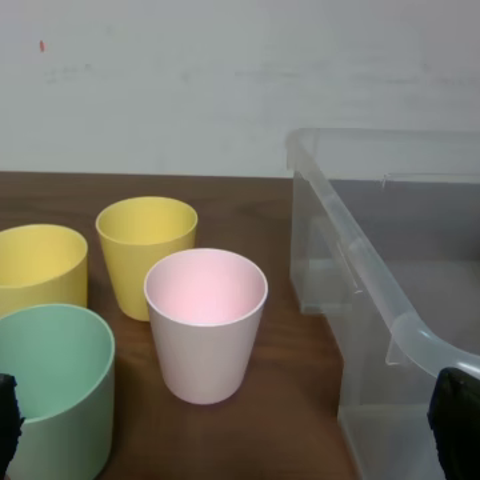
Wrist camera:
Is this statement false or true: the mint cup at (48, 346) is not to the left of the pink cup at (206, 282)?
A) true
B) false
B) false

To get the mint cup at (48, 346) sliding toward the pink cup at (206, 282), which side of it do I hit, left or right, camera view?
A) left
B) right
A) left

